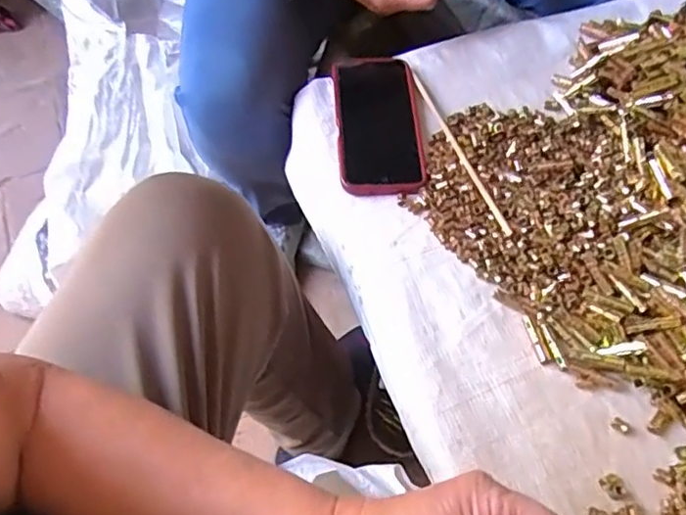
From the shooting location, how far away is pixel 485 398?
1.556 ft

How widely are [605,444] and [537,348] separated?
84 millimetres

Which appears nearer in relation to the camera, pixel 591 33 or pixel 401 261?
pixel 401 261

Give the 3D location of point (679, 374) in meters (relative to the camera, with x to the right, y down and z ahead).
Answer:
(0.252, 0.088, 0.463)

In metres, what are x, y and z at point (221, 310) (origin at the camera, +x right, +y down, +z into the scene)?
(-0.099, 0.044, 0.502)

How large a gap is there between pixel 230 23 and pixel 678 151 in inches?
17.59

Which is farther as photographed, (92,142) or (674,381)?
(92,142)

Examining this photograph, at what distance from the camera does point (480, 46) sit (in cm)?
65.7

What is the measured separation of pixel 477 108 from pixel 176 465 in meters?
0.429

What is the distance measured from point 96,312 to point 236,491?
0.234m

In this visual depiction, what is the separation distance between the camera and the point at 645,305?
1.597ft

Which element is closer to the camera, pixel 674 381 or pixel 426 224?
pixel 674 381

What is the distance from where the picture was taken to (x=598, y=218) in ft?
1.714

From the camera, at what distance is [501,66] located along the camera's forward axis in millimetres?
643

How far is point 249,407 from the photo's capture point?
641 mm

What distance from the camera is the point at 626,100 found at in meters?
0.572

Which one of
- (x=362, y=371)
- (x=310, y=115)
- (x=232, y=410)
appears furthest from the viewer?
(x=362, y=371)

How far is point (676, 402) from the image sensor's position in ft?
1.508

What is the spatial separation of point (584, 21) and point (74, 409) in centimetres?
60.6

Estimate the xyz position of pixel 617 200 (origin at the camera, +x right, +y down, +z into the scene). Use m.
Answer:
(0.235, -0.049, 0.531)

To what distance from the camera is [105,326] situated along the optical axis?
507mm

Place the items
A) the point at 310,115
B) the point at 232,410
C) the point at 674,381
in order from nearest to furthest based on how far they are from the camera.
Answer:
the point at 674,381 < the point at 232,410 < the point at 310,115

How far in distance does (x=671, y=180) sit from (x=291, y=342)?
1.179 feet
